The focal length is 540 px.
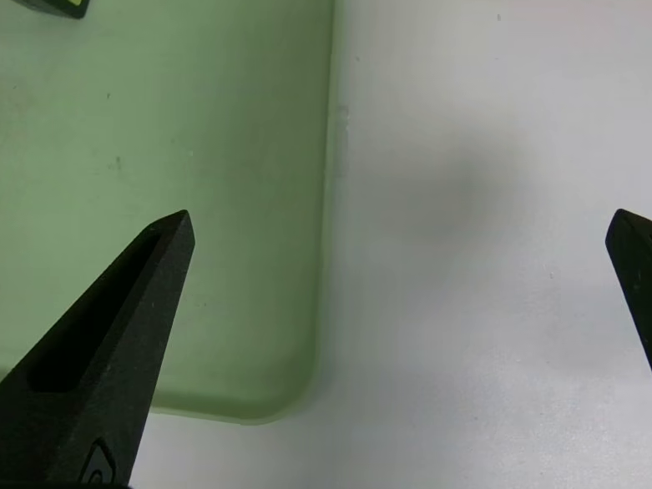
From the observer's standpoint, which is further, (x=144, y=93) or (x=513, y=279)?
(x=144, y=93)

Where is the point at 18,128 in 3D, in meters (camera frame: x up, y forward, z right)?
(0.059, 0.281, -0.155)

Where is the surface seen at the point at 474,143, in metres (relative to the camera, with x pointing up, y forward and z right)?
(0.044, 0.230, 0.064)

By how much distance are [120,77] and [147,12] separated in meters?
0.034

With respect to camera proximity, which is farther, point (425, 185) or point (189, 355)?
point (189, 355)

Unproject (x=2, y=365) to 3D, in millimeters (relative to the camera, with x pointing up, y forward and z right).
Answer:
(-62, 284, -166)

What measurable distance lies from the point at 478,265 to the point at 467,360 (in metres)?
0.041

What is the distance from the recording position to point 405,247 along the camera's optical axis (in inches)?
9.34

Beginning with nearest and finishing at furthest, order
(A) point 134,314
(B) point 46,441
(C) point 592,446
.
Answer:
(B) point 46,441, (A) point 134,314, (C) point 592,446

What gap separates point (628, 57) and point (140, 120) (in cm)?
21.9

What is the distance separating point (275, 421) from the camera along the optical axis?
25.1 centimetres

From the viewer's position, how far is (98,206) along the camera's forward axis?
27.1cm

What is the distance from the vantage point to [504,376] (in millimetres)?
227

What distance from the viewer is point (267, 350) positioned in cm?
25.1

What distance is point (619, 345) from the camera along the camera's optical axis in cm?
21.6

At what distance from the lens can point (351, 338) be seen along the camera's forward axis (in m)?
0.243

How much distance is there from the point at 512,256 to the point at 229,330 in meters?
0.132

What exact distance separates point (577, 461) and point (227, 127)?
212 millimetres

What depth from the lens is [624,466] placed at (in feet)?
0.707

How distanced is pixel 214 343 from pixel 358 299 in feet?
0.236

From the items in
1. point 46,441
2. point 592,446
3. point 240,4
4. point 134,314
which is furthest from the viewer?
point 240,4

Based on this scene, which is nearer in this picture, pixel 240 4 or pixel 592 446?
pixel 592 446

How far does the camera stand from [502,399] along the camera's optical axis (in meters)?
0.227
